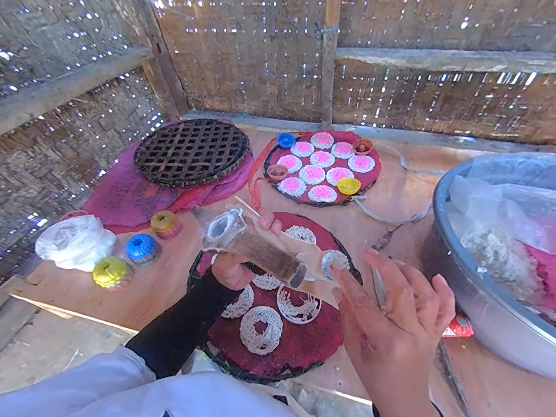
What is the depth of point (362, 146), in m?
0.767
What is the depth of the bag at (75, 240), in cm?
52.8
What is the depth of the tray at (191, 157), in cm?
77.0
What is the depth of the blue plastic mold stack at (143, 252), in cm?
53.7
